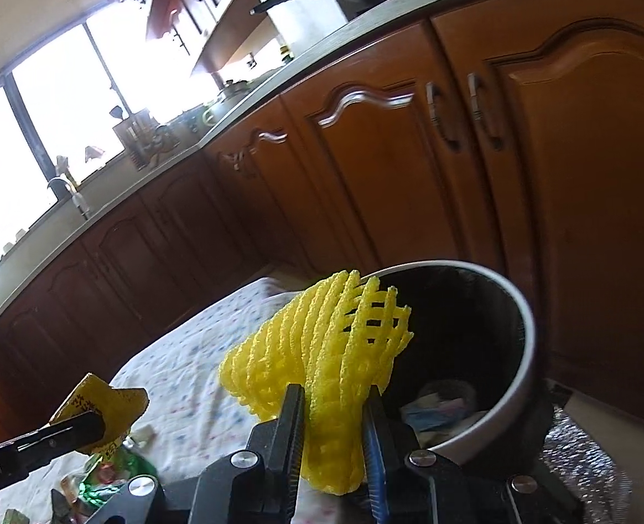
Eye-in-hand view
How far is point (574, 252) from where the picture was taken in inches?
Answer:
15.2
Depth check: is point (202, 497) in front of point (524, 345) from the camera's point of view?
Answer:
yes
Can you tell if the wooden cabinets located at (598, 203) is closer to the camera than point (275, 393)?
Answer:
no
